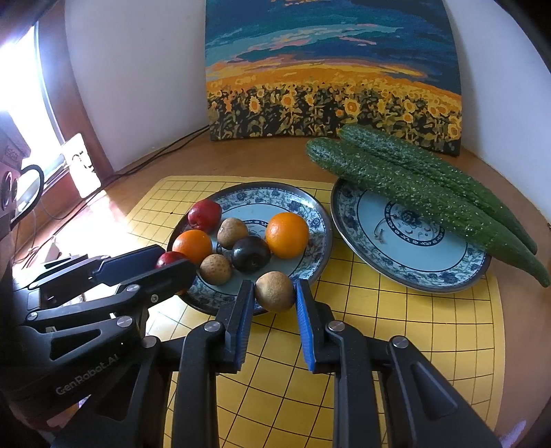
Which has the larger distance to the camera, the yellow grid board at (396, 327) or the spot at pixel (269, 60)? (Use 'none' if it's out of view.) The spot at pixel (269, 60) is the farther one.
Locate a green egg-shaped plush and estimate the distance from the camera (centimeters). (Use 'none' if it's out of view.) none
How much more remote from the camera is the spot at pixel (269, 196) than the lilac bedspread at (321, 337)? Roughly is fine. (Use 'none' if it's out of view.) none
Locate the dark plum and estimate the distance from the camera (centimeters). (Use 'none' if it's out of view.) (250, 253), 15cm
Estimate how far from the lens the spot at pixel (221, 394) is. Roughly is fine. 11cm or so.
Say the depth of the blue-patterned fruit plate. Roughly is fine. (Use 'none' if it's out of view.) The blue-patterned fruit plate sits about 20cm away.
Point to a brown fruit. (Use 'none' if it's out of view.) (274, 291)
